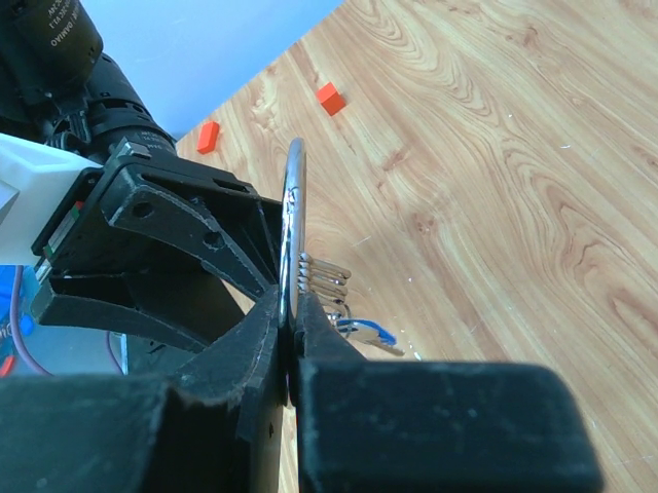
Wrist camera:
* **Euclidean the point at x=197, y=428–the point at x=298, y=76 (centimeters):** 64.4
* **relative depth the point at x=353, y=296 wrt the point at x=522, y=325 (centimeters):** 8.7
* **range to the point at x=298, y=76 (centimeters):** 63.1
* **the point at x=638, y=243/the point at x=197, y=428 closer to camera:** point at x=197, y=428
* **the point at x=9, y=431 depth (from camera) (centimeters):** 3.0
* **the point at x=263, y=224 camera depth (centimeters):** 21.3
